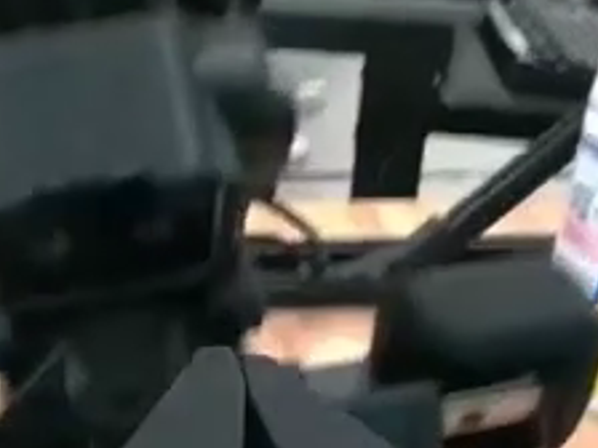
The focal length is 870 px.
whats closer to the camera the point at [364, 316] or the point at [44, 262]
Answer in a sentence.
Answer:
The point at [44, 262] is closest.
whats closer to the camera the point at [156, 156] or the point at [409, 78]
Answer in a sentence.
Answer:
The point at [156, 156] is closest.
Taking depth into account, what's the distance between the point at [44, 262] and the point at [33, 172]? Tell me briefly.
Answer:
1.5 cm or so.
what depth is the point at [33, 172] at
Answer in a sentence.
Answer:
It's 13.5 cm away.
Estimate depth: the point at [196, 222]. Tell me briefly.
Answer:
About 14.3 cm.
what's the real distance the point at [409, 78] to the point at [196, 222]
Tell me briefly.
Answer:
100.3 cm or so.
